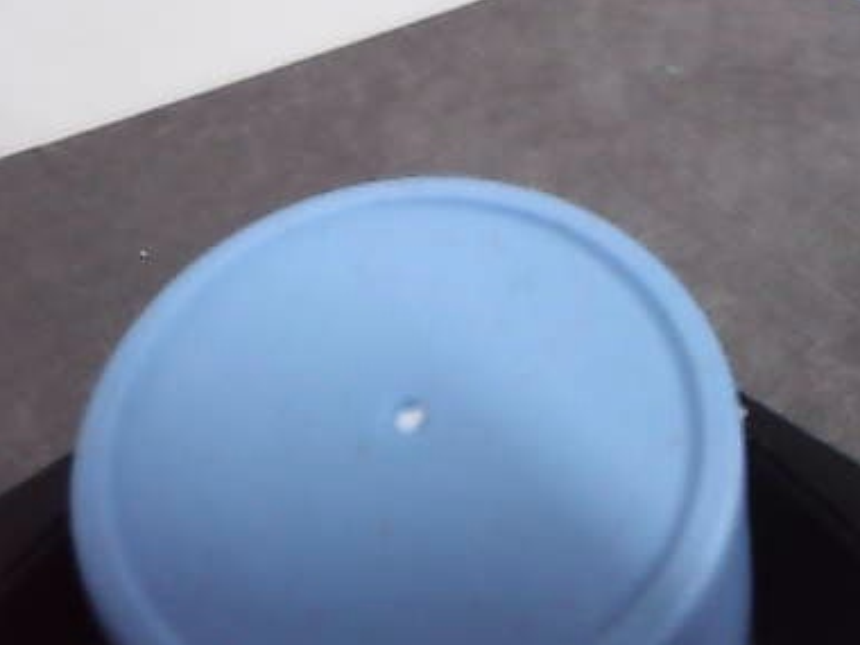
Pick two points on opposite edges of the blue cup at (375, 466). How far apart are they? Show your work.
Physical size ~ 5.6 cm
Endpoints: (75, 466), (743, 466)
Size in pixels = 743 - 75 = 668 px
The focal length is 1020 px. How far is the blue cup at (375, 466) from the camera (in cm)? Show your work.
Depth = focal length * physical size / size in pixels = 1020 * 5.6 / 668 = 8.6 cm
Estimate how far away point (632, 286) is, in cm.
9.6
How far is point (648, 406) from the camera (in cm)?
8.8
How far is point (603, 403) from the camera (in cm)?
8.8
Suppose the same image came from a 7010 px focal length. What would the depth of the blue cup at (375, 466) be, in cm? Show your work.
Depth = focal length * physical size / size in pixels = 7010 * 5.6 / 668 = 58.8 cm
